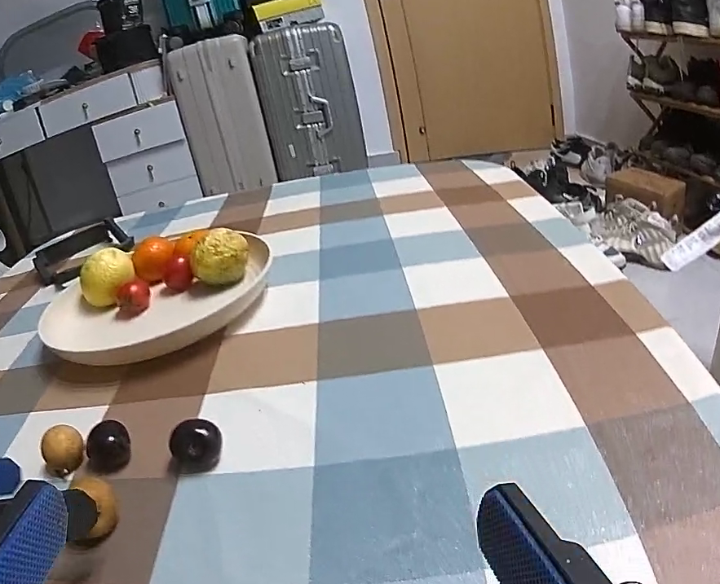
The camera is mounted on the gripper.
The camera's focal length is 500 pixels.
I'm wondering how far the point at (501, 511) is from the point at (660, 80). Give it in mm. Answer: 1738 millimeters.
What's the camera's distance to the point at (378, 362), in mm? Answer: 280 millimeters.
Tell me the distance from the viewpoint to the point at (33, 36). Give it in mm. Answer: 1753 millimeters.
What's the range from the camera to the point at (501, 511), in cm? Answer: 10.2 centimeters.
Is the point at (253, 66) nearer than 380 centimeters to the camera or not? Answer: Yep.
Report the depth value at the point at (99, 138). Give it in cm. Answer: 165.4 centimeters.
